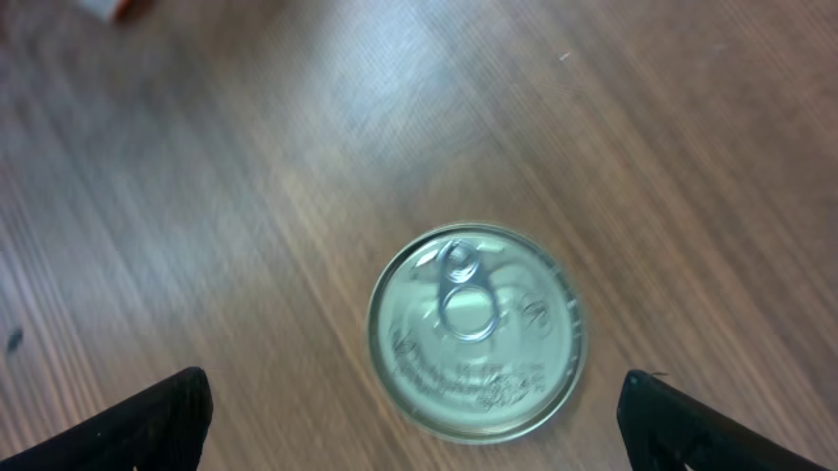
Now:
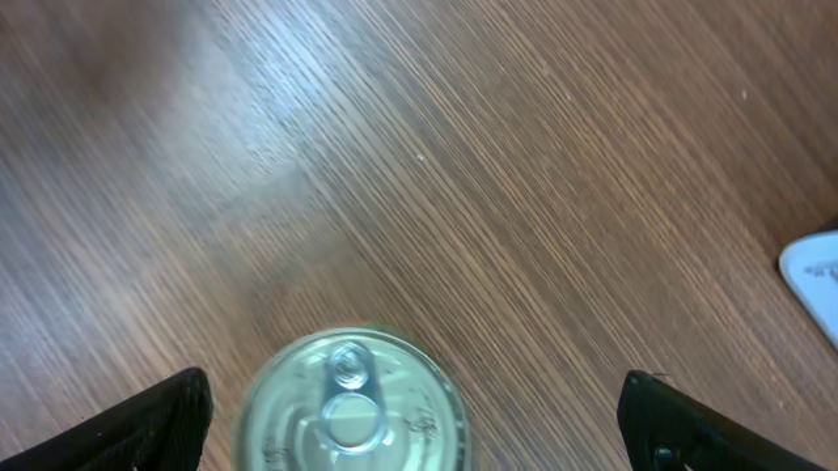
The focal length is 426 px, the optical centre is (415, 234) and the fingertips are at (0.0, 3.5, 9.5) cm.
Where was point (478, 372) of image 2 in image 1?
[612, 270]
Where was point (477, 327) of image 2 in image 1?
[613, 226]
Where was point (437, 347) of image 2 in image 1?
[570, 242]
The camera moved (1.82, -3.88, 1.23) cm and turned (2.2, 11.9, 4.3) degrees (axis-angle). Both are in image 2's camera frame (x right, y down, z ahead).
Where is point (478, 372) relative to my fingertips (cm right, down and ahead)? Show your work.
In image 1: (612, 270)
Lens distortion: small
Without the rotation = (612, 270) rotated by (-2.2, -11.9, -4.3) degrees = (516, 273)
Shift in y = 273 - 372 = -99 px
Pixels from centre = 273 - 234 = 39 px
Depth = (focal length * move down - pixels from centre * move ahead) / shift = (426 * (-3.88) - 39 * 1.23) / (-99) = (-1652.88 - 47.97) / (-99) = -1700.85 / (-99) = 17.2 cm
Right of the camera = (x - centre x) * depth / focal length = (478 - 415) * 17.2 / 426 = 2.5 cm
Down from the camera = (y - centre y) * depth / focal length = (372 - 234) * 17.2 / 426 = 5.6 cm
Offset = (right, down, depth) - fingertips = (2.5, 5.6, 17.2) - (0.0, 3.5, 9.5) = (2.5, 2.1, 7.7) cm
Would closing now pinch that exact spot? no
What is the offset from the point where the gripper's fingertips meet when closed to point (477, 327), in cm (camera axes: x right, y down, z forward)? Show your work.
In image 1: (613, 226)
Lens distortion: small
Without the rotation = (613, 226) rotated by (-2.2, -11.9, -4.3) degrees = (513, 232)
Shift in y = 232 - 327 = -95 px
Pixels from centre = 232 - 234 = -2 px
Depth = (focal length * move down - pixels from centre * move ahead) / shift = (426 * (-3.88) - (-2) * 1.23) / (-95) = (-1652.88 - (-2.46)) / (-95) = -1650.42 / (-95) = 17.4 cm
Right of the camera = (x - centre x) * depth / focal length = (477 - 415) * 17.4 / 426 = 2.5 cm
Down from the camera = (y - centre y) * depth / focal length = (327 - 234) * 17.4 / 426 = 3.8 cm
Offset = (right, down, depth) - fingertips = (2.5, 3.8, 17.4) - (0.0, 3.5, 9.5) = (2.5, 0.3, 7.9) cm
Would closing now pinch that exact spot? no
